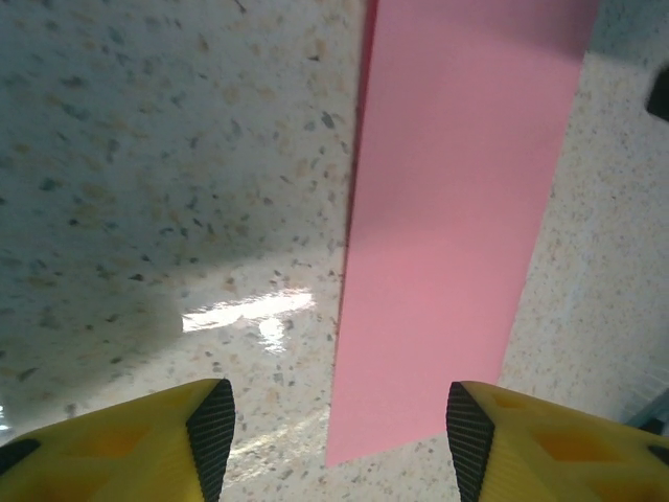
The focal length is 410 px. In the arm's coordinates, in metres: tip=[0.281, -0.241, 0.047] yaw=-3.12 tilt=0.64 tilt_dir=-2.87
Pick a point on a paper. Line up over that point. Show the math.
Paper: at (460, 209)
Where the gripper would land: (269, 333)
Error right in the picture ≈ 0.080 m
Error up in the picture ≈ 0.027 m
Picture right, in the arm's axes = (cos(yaw), sin(yaw)) = (cos(-3.12), sin(-3.12)) = (-1.000, -0.022)
Picture up, in the arm's axes = (-sin(yaw), cos(yaw)) = (0.022, -1.000)
Move = error right * picture right + error up * picture up = 0.080 * (-1.000, -0.022) + 0.027 * (0.022, -1.000) = (-0.079, -0.029) m
Target = tip + move = (0.281, -0.241) + (-0.079, -0.029) = (0.202, -0.270) m
Distance to move = sqrt((-0.079)^2 + (-0.029)^2) = 0.084 m
Lined up before the move (within 0.02 m)? 0.084 >= 0.02, so no
